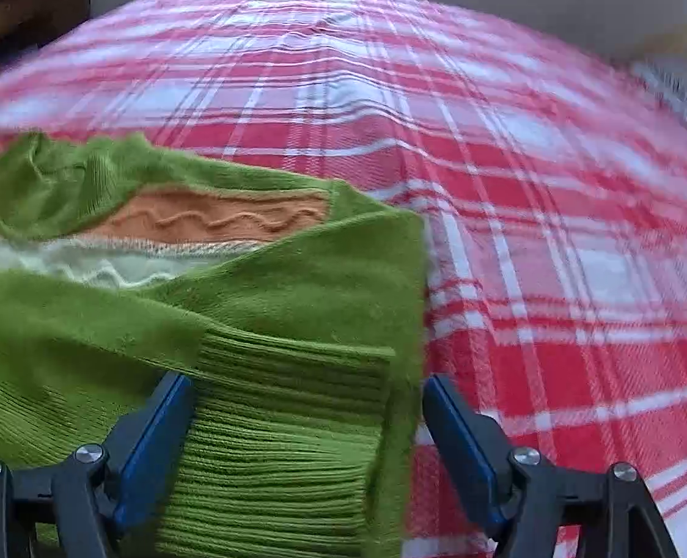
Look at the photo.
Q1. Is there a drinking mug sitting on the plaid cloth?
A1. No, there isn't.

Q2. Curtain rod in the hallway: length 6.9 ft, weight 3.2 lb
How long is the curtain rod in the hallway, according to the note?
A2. 6.9 ft

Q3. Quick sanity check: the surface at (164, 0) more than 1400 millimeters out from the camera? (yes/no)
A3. No.

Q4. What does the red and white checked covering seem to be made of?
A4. It seems to be made of woven fabric.

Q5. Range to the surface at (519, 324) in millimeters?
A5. About 146 millimeters.

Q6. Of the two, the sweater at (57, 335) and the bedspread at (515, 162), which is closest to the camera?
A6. The sweater.

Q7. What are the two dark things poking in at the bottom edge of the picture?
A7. The gripper's fingers

